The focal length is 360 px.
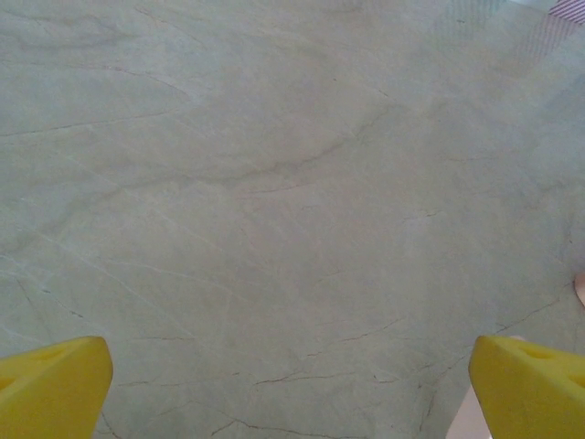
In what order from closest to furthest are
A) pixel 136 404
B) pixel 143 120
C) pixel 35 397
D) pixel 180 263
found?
pixel 35 397, pixel 136 404, pixel 180 263, pixel 143 120

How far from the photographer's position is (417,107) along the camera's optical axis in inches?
11.78

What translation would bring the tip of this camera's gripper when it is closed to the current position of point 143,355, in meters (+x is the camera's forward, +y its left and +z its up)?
(0.050, 0.058, -0.019)

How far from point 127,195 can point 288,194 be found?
0.086 meters

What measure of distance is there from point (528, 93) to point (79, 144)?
435 mm

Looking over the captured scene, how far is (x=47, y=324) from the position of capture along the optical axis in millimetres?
137

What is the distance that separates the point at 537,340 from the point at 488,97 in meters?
0.243

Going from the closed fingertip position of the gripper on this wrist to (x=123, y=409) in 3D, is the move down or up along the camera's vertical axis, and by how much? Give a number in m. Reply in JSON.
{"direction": "down", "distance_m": 0.035}

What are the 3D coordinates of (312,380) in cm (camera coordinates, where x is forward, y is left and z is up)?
(16.0, -1.1, -7.2)

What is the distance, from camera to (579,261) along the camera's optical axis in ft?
0.875

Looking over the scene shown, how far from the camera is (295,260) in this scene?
0.616 feet

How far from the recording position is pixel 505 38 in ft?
1.470

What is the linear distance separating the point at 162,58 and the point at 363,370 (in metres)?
0.219

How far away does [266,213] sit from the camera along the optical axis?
19.6 centimetres

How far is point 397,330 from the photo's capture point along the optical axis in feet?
0.612

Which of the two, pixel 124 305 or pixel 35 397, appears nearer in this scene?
pixel 35 397

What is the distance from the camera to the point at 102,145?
0.184 m

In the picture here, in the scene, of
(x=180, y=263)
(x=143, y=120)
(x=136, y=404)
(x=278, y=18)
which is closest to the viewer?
(x=136, y=404)

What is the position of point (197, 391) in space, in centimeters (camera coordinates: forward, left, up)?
(14.3, 3.6, -6.8)

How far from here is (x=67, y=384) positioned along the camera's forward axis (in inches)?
3.01

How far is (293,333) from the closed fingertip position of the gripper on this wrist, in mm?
77

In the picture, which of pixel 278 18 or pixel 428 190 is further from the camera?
pixel 278 18

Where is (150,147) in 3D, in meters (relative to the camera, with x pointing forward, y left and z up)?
(0.193, 0.074, 0.039)

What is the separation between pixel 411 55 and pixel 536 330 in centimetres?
26.1

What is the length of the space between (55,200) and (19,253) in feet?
0.092

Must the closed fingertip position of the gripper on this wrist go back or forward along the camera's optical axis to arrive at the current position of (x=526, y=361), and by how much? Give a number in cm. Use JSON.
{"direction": "back", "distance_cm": 1.9}
